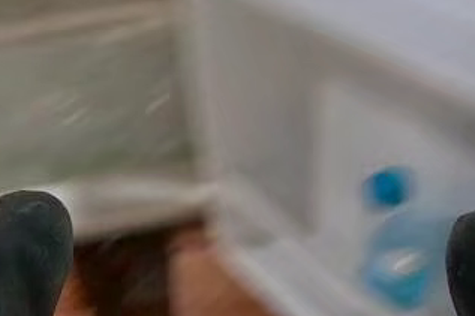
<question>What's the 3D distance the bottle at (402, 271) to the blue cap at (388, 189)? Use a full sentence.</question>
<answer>The vector from the bottle at (402, 271) to the blue cap at (388, 189) has a length of 0.072 m.</answer>
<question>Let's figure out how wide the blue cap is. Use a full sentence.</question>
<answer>The real width of the blue cap is roughly 0.034 m.</answer>
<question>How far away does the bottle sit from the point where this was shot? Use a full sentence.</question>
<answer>The bottle appears at a camera distance of 0.475 m.</answer>
